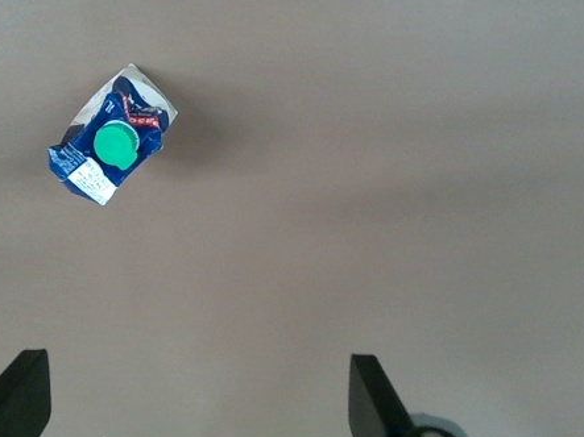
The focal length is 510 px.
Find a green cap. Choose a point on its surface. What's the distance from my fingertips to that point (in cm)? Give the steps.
Where the fingertips would meet: at (204, 366), depth ≈ 16.4 cm
Green cap: at (116, 140), depth ≈ 38.7 cm
Ahead = object depth - fingertip depth = 38.7 - 16.4 = 22.3 cm
Right of the fingertips ≈ -8.1 cm
Down from the fingertips ≈ -9.1 cm
Total distance = sqrt(ahead^2 + right^2 + down^2) = sqrt(22.3^2 + (-8.1)^2 + (-9.1)^2) = 25.4 cm
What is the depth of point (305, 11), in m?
0.555
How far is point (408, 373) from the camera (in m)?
0.690
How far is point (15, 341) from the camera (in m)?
0.649
